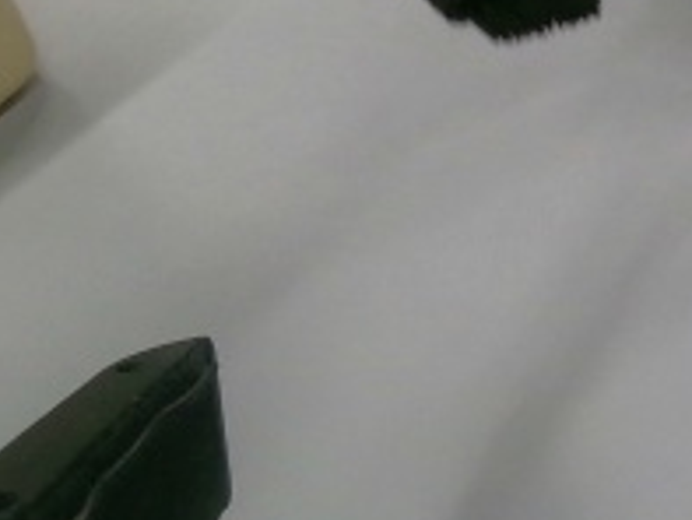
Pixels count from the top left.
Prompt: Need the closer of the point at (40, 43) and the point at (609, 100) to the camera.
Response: point at (609, 100)

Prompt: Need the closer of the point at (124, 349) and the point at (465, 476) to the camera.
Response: point at (465, 476)

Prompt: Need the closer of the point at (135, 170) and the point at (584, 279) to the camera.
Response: point at (584, 279)

